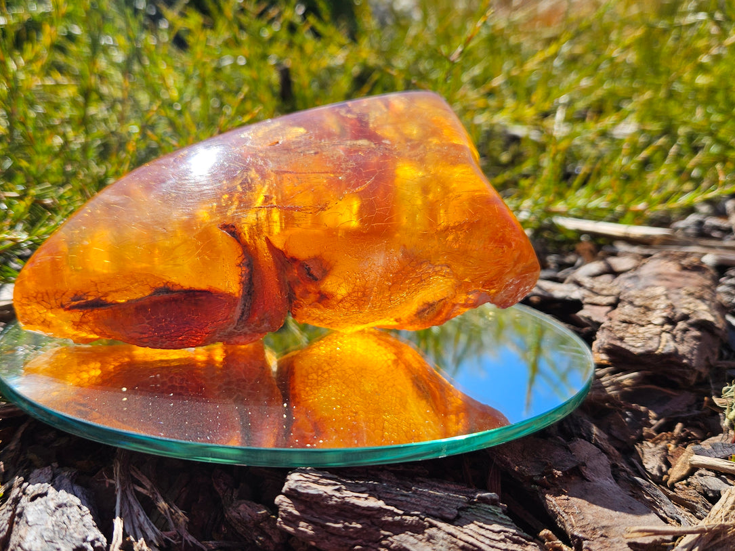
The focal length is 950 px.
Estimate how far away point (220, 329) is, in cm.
26.8
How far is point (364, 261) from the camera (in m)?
0.264
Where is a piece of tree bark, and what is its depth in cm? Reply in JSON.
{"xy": [664, 321], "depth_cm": 30.2}
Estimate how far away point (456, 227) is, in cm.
26.6
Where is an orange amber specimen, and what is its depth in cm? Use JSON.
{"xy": [288, 233], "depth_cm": 26.1}
